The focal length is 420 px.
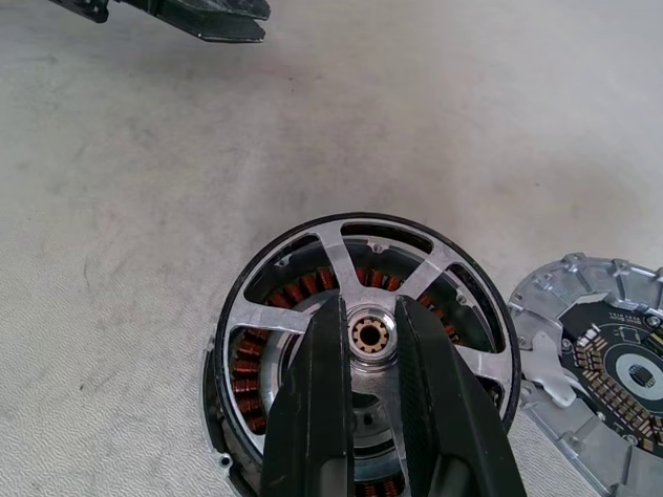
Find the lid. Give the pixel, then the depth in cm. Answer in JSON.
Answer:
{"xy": [608, 375], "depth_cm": 12.9}

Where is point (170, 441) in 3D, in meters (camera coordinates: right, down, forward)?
(-0.051, 0.061, 0.129)

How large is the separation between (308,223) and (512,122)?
0.152 metres

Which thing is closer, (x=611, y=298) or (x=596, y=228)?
(x=611, y=298)

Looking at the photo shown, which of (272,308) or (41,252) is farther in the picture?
(41,252)

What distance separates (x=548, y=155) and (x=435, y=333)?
167mm

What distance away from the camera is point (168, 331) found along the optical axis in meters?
0.146

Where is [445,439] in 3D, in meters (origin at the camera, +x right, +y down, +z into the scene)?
(0.017, 0.029, 0.062)

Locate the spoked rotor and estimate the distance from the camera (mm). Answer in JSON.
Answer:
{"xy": [336, 256], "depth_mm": 116}

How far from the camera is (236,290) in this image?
0.368 ft

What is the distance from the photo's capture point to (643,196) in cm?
20.2

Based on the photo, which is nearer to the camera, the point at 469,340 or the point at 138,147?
the point at 469,340

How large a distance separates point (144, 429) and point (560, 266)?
0.152 metres

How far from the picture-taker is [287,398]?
2.74 inches

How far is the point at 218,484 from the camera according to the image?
124 millimetres

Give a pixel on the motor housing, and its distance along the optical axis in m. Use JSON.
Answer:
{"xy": [246, 365], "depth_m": 0.105}

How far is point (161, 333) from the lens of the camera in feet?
0.475

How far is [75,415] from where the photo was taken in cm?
12.8

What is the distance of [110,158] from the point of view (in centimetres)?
17.8

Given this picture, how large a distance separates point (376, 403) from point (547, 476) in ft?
0.241
